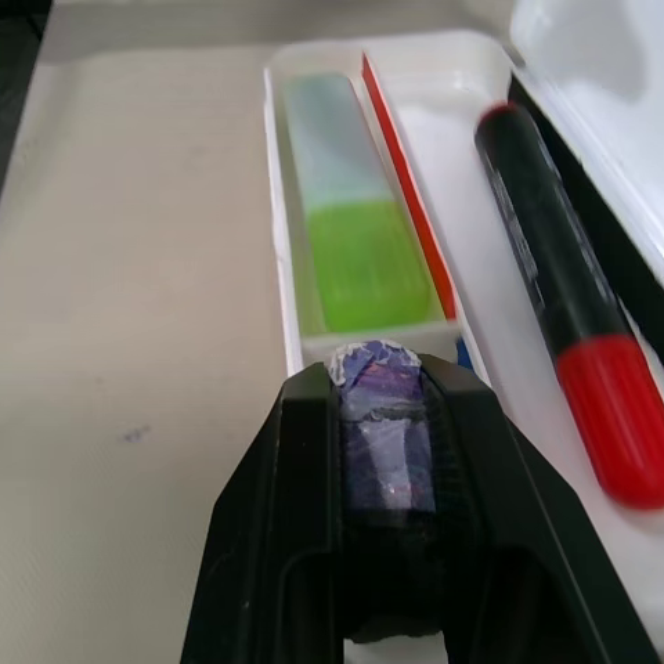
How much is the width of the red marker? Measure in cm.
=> 1.7 centimeters
